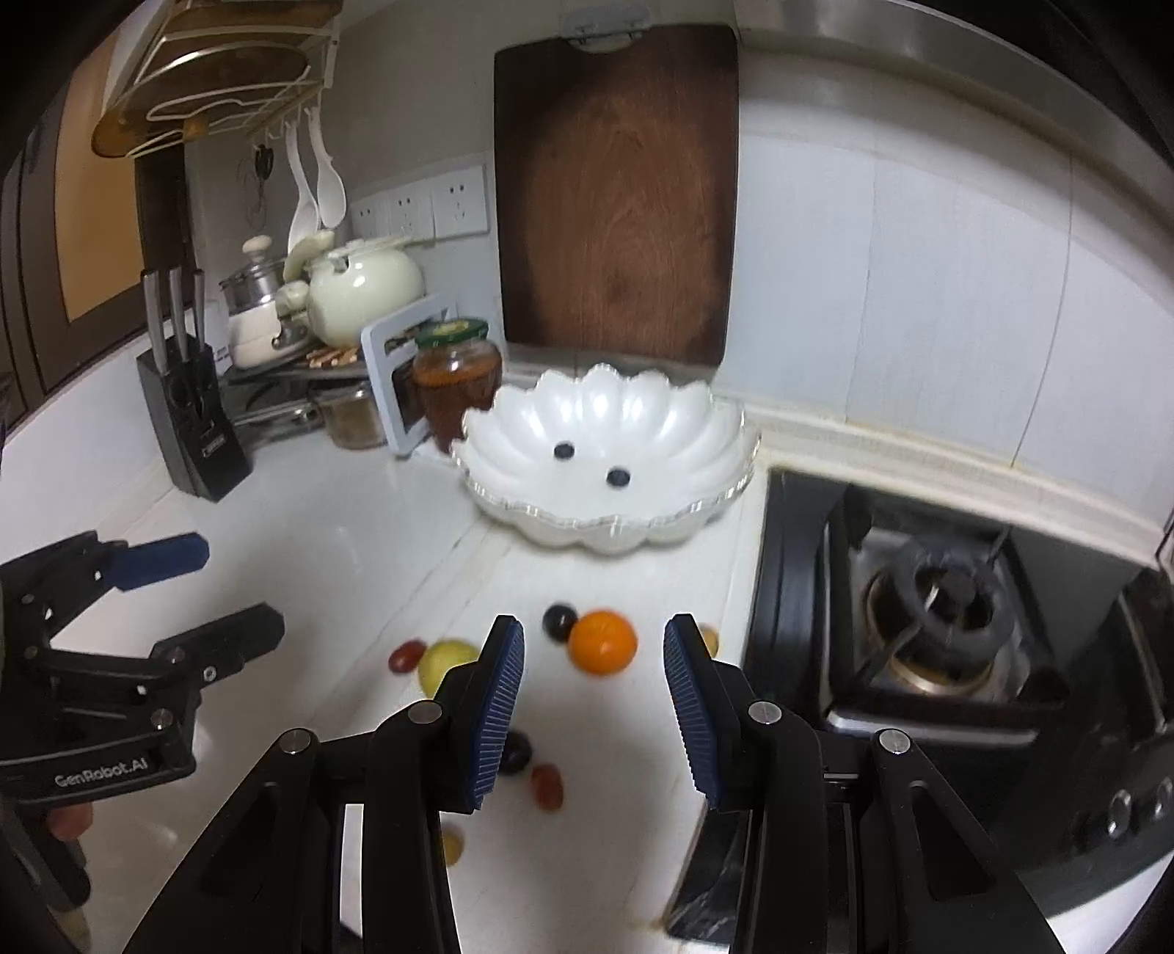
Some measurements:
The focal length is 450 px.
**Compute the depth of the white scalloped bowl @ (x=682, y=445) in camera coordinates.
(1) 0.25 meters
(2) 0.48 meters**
(2)

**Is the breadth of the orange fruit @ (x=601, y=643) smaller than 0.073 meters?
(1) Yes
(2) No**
(1)

